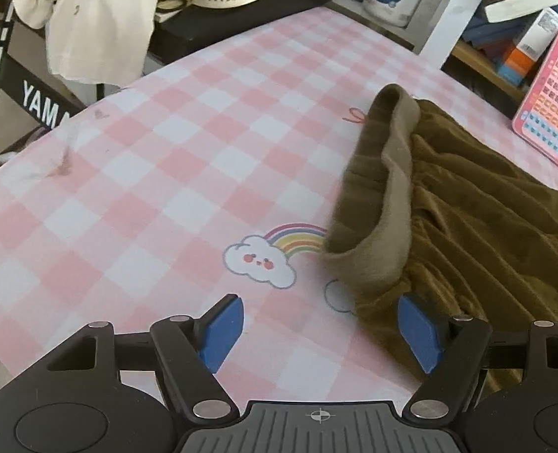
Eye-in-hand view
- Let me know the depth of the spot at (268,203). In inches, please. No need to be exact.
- 10 in
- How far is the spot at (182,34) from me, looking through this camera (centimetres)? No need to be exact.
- 33 cm
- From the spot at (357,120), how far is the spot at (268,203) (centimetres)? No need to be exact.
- 15 cm
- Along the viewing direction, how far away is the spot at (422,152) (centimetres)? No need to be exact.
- 28 cm
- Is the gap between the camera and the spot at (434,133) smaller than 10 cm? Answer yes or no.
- No
